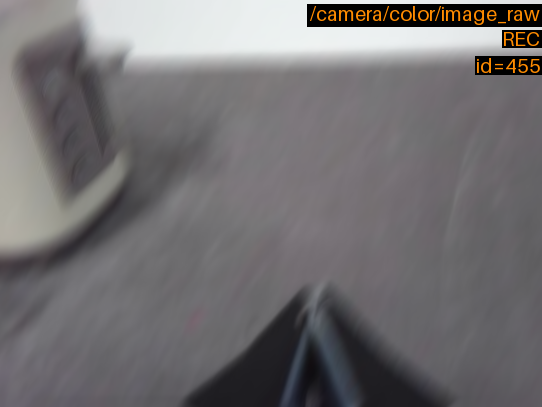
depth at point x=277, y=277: 37 cm
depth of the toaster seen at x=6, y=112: 35 cm
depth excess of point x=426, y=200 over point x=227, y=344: 10 cm
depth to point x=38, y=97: 36 cm
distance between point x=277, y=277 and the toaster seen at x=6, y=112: 20 cm
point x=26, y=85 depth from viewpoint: 35 cm
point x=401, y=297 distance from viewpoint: 34 cm
